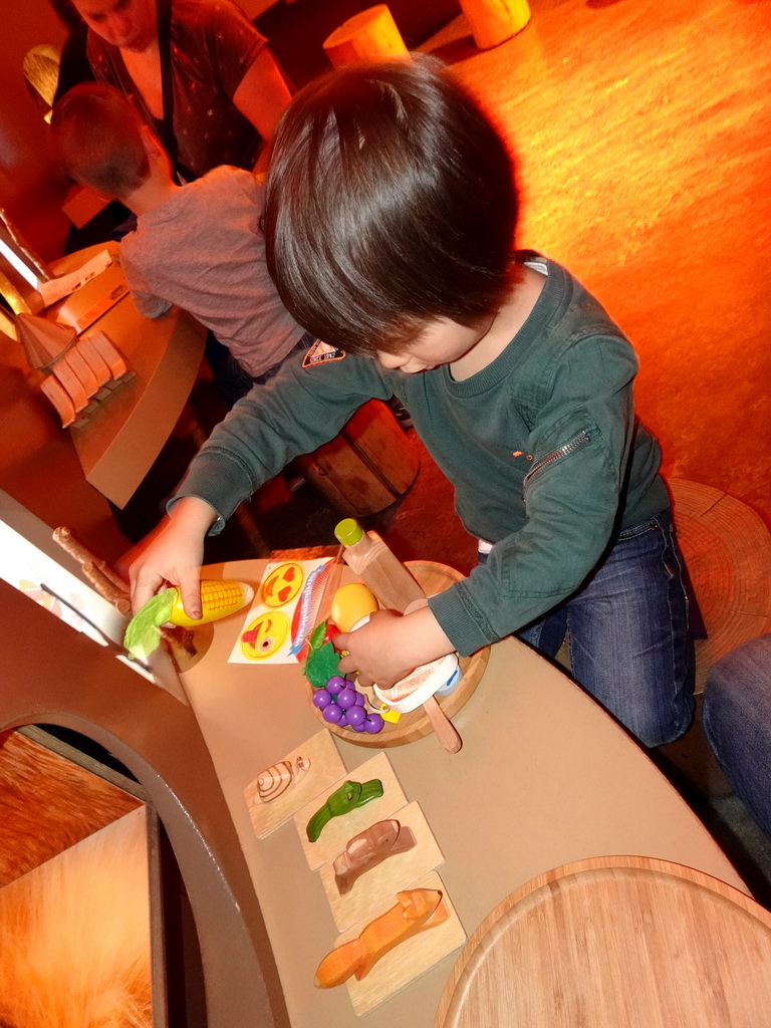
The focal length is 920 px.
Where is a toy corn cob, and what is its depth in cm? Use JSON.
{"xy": [177, 615], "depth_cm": 111.3}
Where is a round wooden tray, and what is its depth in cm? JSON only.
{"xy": [448, 702], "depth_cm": 96.4}
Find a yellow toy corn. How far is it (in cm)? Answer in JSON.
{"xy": [214, 602], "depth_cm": 114.3}
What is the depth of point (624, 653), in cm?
120.0
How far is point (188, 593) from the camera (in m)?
1.100
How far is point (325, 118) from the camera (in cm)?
85.2
